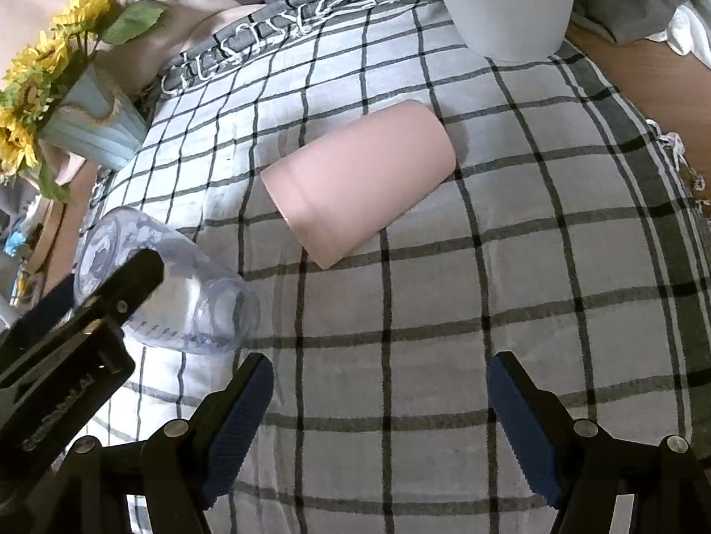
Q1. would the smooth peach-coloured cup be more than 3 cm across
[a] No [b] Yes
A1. [b]

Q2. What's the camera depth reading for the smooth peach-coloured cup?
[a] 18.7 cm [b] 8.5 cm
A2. [a]

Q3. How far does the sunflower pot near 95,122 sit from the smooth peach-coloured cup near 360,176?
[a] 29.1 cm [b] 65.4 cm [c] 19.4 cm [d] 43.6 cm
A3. [d]

